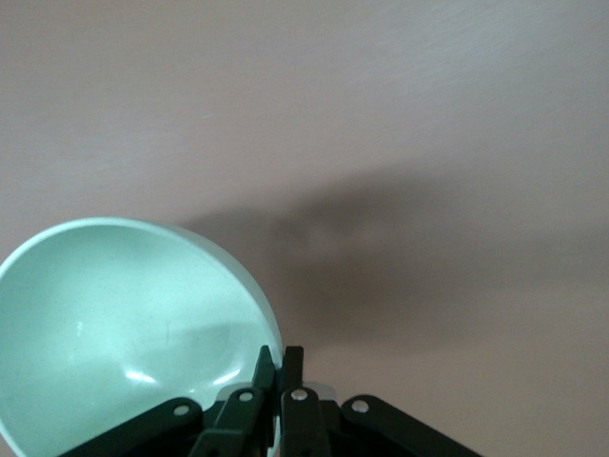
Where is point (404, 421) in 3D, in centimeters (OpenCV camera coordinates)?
(2.7, 5.3, 10.2)

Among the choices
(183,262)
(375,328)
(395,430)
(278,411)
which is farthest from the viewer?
(375,328)

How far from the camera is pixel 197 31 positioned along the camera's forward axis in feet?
0.783

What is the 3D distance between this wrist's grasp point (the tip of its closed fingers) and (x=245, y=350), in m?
0.031

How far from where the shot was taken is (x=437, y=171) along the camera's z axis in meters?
0.230

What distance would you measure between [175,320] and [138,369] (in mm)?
34

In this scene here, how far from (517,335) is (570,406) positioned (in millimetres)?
66

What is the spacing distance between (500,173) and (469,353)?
5.01 inches

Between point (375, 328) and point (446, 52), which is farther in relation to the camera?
point (375, 328)

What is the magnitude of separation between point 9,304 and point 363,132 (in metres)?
0.203

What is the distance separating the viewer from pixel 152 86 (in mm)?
256

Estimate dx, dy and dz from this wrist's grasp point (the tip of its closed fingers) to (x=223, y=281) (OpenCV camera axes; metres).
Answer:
(-0.030, -0.035, 0.016)

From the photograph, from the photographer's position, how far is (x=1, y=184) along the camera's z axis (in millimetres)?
309

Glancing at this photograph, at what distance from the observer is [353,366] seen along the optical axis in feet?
0.930

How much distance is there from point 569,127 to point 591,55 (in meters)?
0.037

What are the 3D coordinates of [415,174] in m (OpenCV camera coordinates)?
(0.069, -0.035, 0.234)

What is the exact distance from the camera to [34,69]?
272 millimetres

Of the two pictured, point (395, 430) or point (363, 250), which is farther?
point (363, 250)

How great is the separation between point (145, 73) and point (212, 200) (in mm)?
99

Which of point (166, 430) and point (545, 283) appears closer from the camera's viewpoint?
point (166, 430)

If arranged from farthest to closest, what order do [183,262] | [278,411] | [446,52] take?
[446,52]
[183,262]
[278,411]

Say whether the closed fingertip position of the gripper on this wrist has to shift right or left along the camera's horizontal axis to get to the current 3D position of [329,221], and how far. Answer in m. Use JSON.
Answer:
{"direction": "right", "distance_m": 0.027}

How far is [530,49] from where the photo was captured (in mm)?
202

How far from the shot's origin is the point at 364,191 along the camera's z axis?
0.244m

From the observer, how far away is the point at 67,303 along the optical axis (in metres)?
0.173

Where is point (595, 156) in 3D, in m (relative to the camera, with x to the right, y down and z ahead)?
(0.166, -0.042, 0.209)

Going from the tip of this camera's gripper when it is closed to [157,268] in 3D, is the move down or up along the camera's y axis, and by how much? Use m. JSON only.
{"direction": "up", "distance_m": 0.041}
